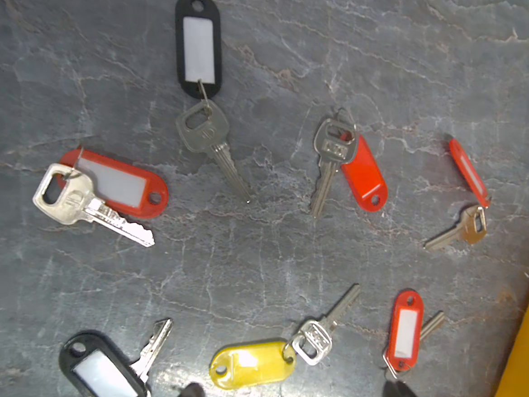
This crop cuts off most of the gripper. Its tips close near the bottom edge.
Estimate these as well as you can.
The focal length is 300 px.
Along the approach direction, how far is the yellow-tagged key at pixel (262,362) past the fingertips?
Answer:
Only counting the approach direction, the yellow-tagged key at pixel (262,362) is forward of the fingertip plane by 2.3 inches.
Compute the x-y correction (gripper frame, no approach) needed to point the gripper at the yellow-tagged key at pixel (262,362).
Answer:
To center the yellow-tagged key at pixel (262,362) on the tool axis, the gripper moves 0.7 inches to the left and 2.3 inches down.
